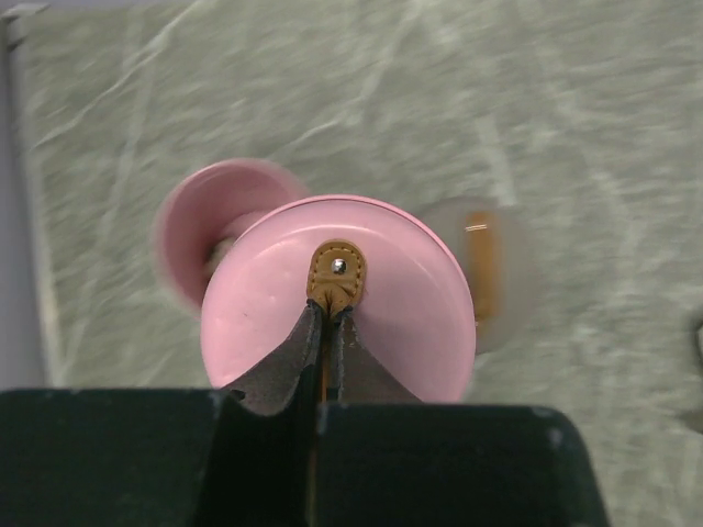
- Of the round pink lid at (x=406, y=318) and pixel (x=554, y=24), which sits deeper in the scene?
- It's pixel (x=554, y=24).
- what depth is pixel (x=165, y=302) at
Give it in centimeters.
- The camera is 42.0 centimeters from pixel (x=165, y=302).
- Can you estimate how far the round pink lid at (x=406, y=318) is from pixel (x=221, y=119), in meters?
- They're about 0.368 meters apart.
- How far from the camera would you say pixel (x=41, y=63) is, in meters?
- I'd say 0.430 meters.
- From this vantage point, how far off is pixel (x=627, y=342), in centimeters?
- Estimated at 45.5 centimeters.
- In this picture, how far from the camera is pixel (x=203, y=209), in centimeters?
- Maybe 32.9 centimeters.
